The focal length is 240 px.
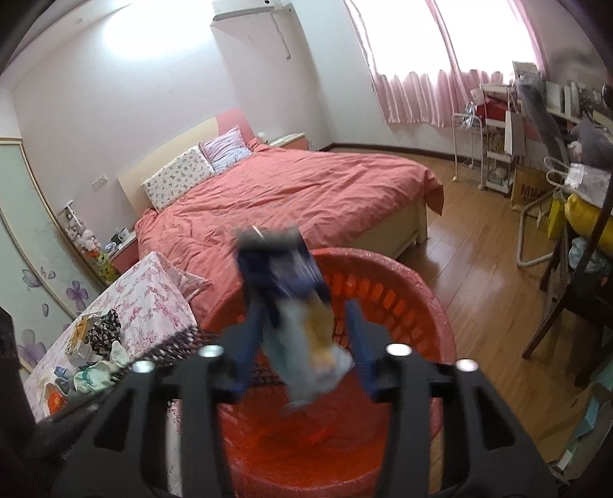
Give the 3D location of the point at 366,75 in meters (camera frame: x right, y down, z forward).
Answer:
(0.656, -1.880, 1.951)

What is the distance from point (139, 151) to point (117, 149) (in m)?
0.261

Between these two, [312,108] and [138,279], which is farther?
[312,108]

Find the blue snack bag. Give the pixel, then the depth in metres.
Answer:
[294,307], 0.114 metres

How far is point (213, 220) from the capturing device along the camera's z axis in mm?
1207

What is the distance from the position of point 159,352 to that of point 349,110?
9.777 feet

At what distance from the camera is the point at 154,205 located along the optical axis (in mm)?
1822

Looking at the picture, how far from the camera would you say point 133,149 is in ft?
5.685

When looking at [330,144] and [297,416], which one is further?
[330,144]

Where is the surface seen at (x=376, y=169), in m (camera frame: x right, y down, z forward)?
(0.328, -0.373, 1.008)

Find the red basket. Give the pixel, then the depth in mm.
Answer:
[428, 307], 188 mm

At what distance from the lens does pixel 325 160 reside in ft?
4.371

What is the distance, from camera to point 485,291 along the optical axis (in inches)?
33.30

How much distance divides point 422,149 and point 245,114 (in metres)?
1.967

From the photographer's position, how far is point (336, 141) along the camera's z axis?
9.810 ft

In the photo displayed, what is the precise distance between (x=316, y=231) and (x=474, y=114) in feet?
4.851

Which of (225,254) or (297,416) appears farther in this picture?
(225,254)

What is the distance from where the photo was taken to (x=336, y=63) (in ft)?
6.877

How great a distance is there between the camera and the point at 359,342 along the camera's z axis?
8.5 cm
